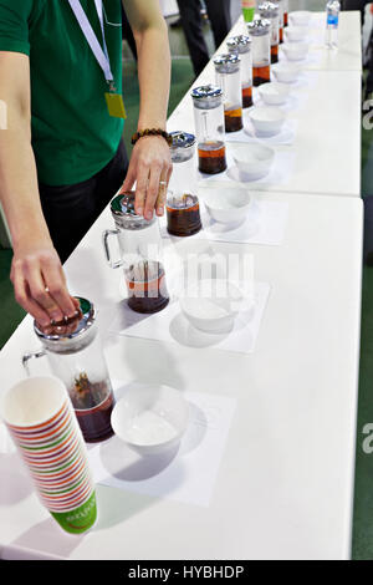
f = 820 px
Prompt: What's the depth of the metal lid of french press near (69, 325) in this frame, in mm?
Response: 1076

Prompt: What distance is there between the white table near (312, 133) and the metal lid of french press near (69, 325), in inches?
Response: 39.3

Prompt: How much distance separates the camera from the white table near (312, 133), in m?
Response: 1.873

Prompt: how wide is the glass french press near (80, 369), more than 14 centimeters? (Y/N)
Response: N.

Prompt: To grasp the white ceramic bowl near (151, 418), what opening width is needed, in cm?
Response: 10.8

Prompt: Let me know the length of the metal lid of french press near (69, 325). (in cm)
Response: 7.9

